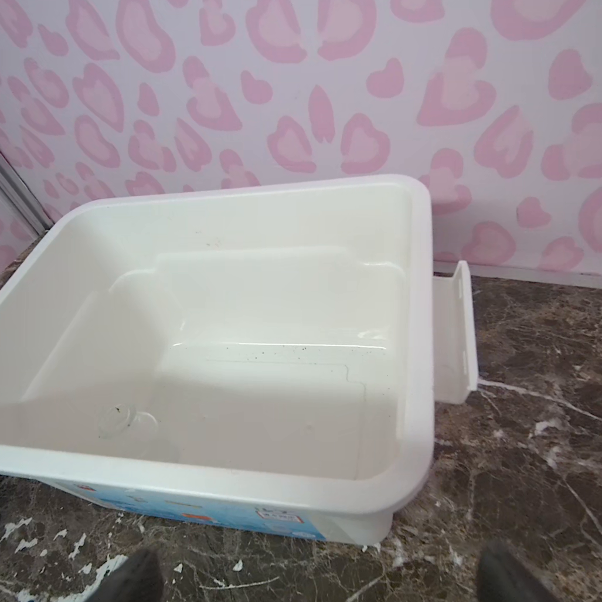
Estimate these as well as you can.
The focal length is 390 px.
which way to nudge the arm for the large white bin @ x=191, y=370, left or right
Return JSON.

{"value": "left"}

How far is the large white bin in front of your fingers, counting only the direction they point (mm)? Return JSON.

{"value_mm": 328}

